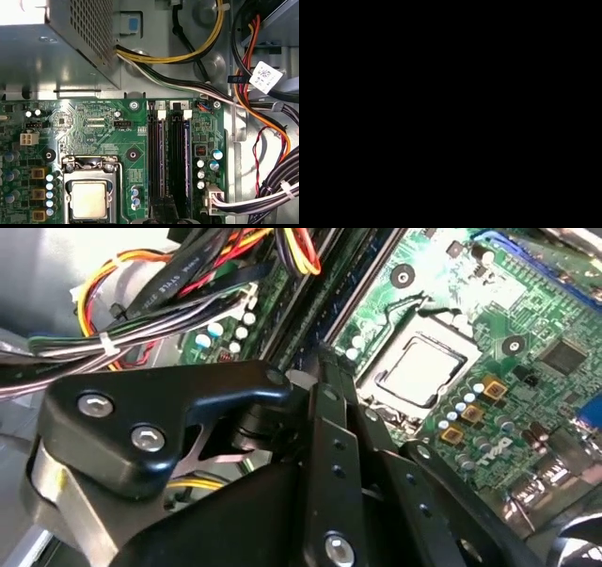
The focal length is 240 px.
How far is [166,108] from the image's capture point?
0.199 meters

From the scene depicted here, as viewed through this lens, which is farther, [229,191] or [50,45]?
[229,191]

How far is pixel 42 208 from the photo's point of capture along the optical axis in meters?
0.200

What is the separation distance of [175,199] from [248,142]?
86 millimetres

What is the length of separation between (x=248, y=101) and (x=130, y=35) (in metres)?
0.120

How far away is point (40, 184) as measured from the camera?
203 millimetres

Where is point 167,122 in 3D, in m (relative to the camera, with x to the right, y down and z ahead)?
(0.015, 0.008, 0.197)

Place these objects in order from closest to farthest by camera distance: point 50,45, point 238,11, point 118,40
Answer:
point 50,45, point 238,11, point 118,40

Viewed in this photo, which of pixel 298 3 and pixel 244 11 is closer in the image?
pixel 298 3

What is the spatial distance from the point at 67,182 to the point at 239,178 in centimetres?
15.3

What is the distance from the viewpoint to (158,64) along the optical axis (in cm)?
21.1

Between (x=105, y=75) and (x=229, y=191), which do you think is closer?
(x=105, y=75)

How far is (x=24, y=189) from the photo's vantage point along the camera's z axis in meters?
0.205

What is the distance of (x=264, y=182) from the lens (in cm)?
15.4

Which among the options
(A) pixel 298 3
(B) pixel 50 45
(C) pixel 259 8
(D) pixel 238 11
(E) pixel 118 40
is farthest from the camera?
(E) pixel 118 40

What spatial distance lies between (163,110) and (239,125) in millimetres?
73

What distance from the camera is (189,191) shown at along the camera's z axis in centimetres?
18.7

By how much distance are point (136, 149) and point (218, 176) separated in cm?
7.3

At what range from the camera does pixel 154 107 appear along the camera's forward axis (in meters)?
0.201

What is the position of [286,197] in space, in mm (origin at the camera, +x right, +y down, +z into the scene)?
(81, 51, 138)

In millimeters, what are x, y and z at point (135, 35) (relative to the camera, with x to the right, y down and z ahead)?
(-13, -72, 220)

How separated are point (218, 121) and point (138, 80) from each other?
8.0cm

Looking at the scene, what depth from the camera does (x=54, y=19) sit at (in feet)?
0.233
